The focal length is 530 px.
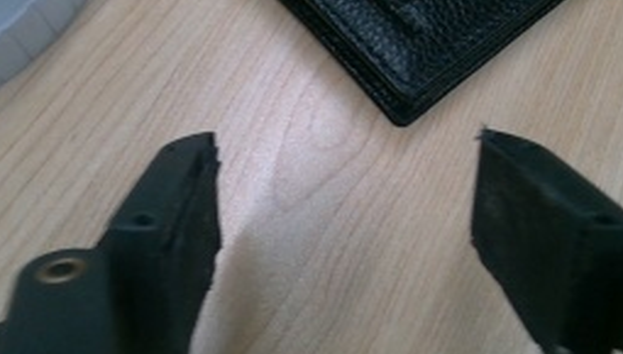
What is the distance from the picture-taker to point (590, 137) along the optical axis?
0.148 meters

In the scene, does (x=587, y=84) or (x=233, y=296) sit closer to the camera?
(x=233, y=296)

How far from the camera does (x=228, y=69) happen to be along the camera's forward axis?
15.0 cm

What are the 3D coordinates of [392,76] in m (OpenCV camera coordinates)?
(0.020, -0.026, 0.134)

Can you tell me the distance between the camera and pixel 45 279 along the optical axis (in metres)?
0.066

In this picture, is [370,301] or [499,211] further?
[370,301]

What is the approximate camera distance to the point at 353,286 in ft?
0.433

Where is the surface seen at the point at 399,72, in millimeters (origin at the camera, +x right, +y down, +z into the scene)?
(22, -27, 134)

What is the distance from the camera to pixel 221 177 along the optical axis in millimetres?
140

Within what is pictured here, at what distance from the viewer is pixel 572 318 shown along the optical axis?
7.5 cm

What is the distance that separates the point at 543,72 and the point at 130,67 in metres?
0.119

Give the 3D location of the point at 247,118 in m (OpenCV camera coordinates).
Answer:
(-0.018, -0.016, 0.145)

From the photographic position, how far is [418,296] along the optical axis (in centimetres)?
13.2

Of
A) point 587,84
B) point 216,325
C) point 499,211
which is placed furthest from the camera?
point 587,84

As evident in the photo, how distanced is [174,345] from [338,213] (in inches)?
2.76

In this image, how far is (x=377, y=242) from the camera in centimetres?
13.6

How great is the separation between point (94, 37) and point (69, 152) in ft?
0.119

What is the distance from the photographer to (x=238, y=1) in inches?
6.19

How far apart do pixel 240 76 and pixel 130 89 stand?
31mm

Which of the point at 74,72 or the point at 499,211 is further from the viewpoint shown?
the point at 74,72

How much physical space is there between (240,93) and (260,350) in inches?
2.66

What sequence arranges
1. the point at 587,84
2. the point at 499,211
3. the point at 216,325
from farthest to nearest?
the point at 587,84 → the point at 216,325 → the point at 499,211

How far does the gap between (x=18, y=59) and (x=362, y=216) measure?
0.105 meters
